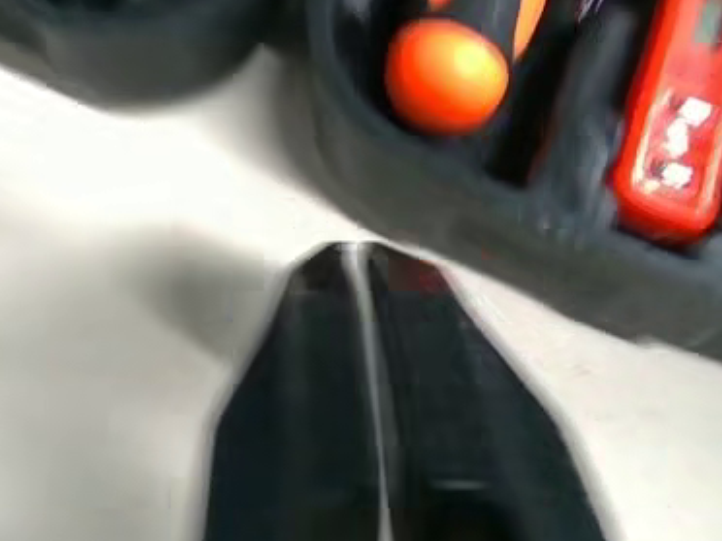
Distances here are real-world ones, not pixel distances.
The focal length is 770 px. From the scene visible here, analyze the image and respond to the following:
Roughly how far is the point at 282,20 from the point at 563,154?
2.19 inches

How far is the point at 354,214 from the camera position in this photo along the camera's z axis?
136mm

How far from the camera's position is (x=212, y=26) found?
0.126 m

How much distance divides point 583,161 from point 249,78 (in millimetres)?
63

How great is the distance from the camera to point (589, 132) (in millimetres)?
129

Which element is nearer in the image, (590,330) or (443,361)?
(443,361)

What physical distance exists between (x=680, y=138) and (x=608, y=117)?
12mm

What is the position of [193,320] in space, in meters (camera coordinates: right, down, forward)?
(-0.028, 0.008, 0.125)

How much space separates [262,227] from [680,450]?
76 millimetres

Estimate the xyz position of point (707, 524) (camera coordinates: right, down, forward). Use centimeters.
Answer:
(5.1, 3.8, 12.1)

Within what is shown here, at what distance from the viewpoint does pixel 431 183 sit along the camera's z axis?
0.383 ft

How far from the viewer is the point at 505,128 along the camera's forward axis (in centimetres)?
13.6

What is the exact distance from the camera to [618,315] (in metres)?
0.124

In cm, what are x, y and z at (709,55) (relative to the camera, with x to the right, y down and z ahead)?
(6.0, -3.8, 13.7)

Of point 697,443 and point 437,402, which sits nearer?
point 437,402

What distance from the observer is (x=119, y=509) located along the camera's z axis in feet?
0.370

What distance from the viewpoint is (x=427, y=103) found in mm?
129

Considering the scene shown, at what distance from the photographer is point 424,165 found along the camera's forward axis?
0.381ft

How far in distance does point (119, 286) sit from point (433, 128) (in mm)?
59

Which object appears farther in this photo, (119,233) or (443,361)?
(119,233)
